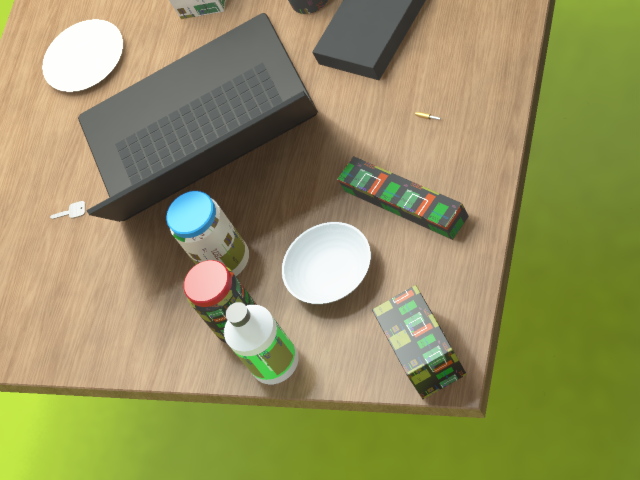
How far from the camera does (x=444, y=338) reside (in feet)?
7.084

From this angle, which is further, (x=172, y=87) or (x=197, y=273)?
(x=172, y=87)

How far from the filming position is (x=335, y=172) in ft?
8.032

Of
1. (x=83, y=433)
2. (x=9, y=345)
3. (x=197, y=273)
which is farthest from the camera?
(x=83, y=433)

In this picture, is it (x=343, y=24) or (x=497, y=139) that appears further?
(x=343, y=24)

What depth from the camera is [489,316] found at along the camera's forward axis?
2.240 m

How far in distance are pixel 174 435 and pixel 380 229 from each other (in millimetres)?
948

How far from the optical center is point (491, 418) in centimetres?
295.9

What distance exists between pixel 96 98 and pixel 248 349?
653 millimetres

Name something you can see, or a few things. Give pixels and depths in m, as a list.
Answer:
- laptop (194, 117): 2.576 m
- bottle (260, 343): 2.213 m

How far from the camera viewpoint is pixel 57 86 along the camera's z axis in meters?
2.703

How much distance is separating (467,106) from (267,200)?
324 mm

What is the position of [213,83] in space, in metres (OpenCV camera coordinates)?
(-0.166, -0.243, 2.599)

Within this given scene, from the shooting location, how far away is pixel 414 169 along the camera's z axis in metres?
2.404

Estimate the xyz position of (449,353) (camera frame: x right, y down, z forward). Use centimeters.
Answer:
(16.7, 14.6, 215.1)

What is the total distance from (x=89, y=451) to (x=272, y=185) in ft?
3.123

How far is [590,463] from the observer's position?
2854mm

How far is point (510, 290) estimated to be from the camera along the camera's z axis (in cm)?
307.8
